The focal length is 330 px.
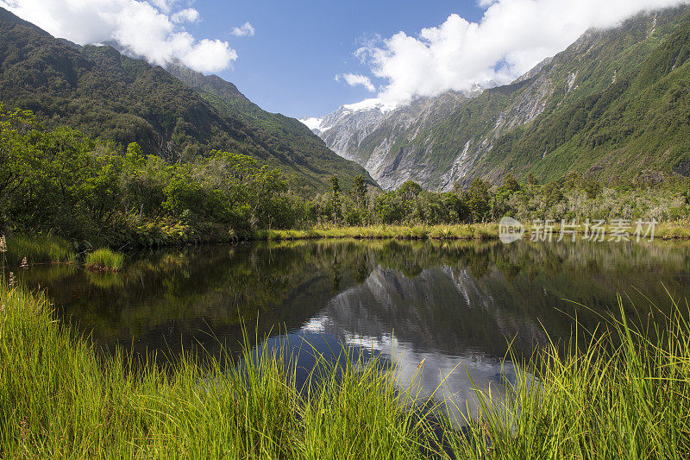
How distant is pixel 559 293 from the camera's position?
9.31 m

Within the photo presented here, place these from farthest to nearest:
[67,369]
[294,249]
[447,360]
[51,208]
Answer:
[294,249] > [51,208] > [447,360] > [67,369]

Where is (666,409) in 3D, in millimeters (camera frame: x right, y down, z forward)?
(1638, 915, 1667)

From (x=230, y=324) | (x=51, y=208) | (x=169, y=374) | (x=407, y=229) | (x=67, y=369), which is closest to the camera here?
(x=67, y=369)

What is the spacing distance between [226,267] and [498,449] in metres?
13.9

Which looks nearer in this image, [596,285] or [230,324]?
[230,324]

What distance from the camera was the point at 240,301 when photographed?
829cm

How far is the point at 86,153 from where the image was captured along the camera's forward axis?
17094 millimetres

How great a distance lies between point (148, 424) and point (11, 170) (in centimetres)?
1494

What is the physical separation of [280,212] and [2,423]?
131 feet

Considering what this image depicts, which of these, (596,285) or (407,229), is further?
(407,229)

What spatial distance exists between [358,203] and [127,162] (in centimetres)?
3554

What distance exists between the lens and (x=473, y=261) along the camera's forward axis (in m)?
16.6

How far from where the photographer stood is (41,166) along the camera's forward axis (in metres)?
13.2

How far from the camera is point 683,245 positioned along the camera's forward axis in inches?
967

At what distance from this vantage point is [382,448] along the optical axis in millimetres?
1744

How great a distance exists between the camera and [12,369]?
2.66 m

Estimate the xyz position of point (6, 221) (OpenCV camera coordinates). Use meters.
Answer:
(-12.76, -0.32, 12.32)

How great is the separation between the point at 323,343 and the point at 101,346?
11.1 feet

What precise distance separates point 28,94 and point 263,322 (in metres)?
110

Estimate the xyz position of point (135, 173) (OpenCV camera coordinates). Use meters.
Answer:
(-15.22, -4.08, 23.80)

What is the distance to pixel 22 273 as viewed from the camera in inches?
379

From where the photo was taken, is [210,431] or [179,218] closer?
[210,431]
